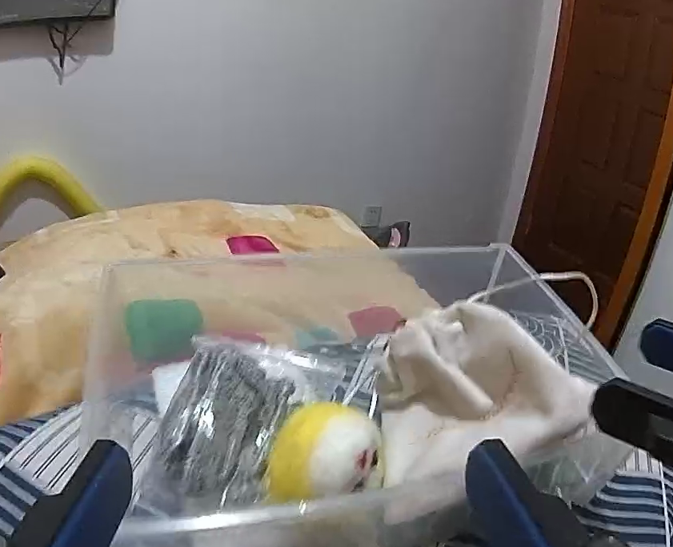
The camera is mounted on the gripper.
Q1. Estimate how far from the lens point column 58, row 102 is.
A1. 120 cm.

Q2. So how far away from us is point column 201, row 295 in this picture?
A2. 27 cm.

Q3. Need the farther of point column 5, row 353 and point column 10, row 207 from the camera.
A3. Point column 10, row 207.

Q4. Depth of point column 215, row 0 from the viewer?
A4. 130 cm.

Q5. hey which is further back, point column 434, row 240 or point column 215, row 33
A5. Point column 434, row 240.

